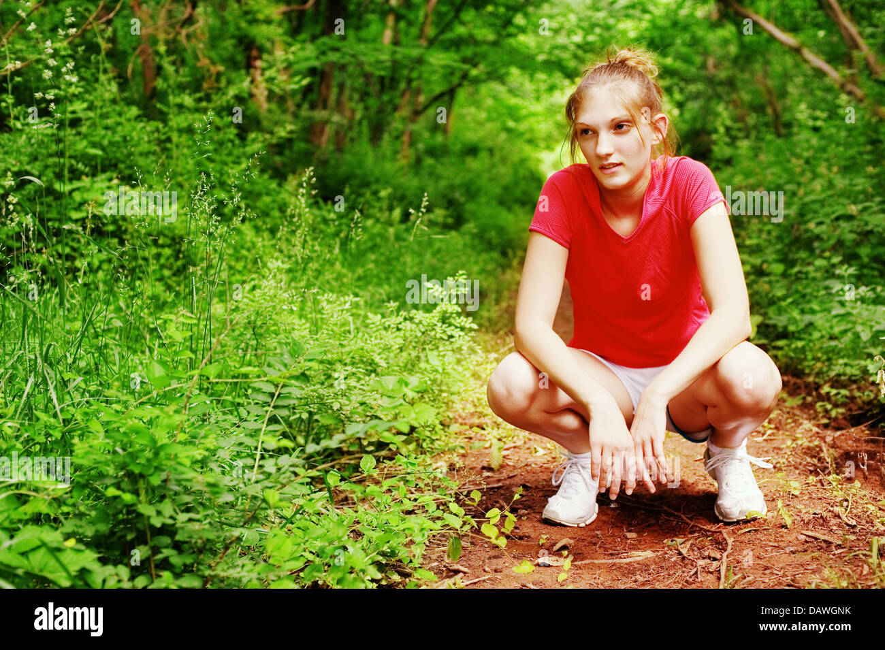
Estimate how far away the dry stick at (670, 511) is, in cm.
267.8
